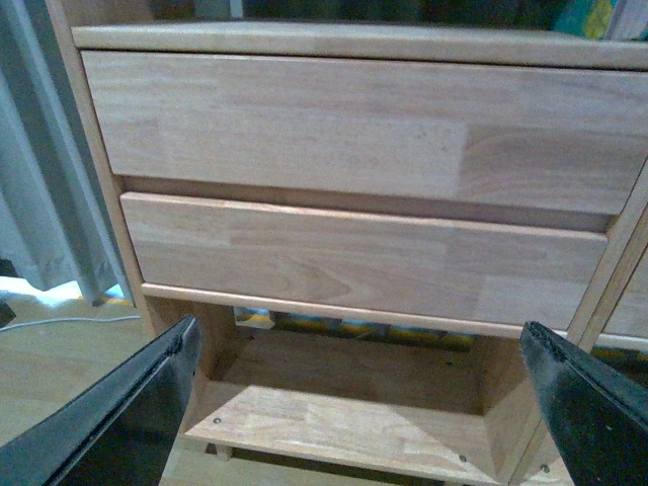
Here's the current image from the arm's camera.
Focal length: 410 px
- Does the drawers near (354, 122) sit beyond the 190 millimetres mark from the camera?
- Yes
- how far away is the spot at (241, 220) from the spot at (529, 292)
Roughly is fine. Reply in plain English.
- The segment joining the spot at (529, 292) and the spot at (241, 220) has a length of 339 millimetres.
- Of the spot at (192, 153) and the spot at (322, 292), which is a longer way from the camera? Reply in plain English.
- As for the spot at (192, 153) and the spot at (322, 292), the farther away is the spot at (322, 292).
